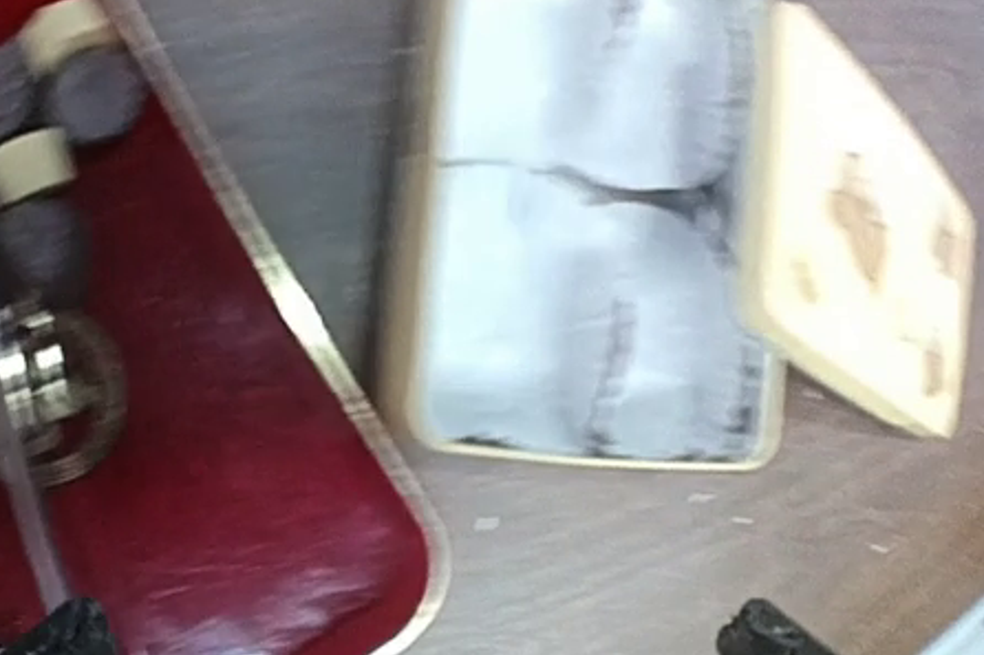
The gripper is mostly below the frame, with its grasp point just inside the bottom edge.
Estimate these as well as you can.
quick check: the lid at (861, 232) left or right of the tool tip right
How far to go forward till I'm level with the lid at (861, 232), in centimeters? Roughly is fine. 15
